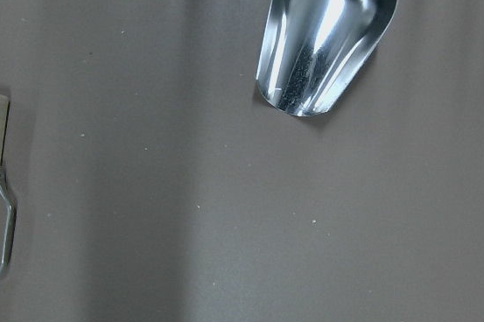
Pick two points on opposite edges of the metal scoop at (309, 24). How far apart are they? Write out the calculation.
Physical span: about 9.4 cm
Opposite edges: (268, 15), (379, 41)
Span in pixels = sqrt((379 - 268)^2 + (41 - 15)^2) = 114 px
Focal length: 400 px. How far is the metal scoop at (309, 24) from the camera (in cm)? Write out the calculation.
Depth = focal length * physical span / span in pixels = 400 * 9.4 / 114 = 33.0 cm
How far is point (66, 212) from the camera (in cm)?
35.3
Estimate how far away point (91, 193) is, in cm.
35.4
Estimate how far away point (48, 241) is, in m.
0.353
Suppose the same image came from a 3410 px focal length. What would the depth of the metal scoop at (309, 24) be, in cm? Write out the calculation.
Depth = focal length * physical span / span in pixels = 3410 * 9.4 / 114 = 281.2 cm
